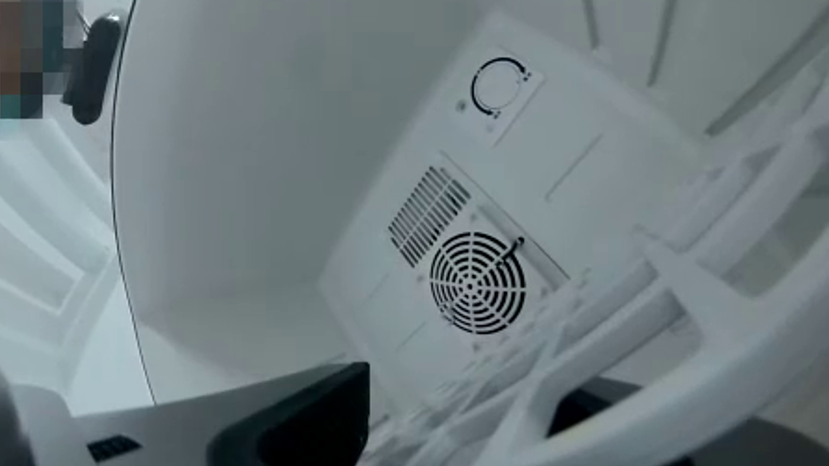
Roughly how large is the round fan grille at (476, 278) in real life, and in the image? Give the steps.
Physical span ≈ 8.1 cm
Endpoints: (465, 231), (490, 333)
Span in the image = √((490 - 465)² + (333 - 231)²) = 105 px
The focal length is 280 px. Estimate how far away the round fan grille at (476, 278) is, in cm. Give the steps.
Depth = focal length × physical span / span in the image = 280 × 8.1 / 105 = 21.6 cm
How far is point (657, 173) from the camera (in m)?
0.14
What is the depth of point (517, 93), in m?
0.19
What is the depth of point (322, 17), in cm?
12.7
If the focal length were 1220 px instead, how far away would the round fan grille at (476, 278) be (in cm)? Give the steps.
Depth = focal length × physical span / span in the image = 1220 × 8.1 / 105 = 94.1 cm
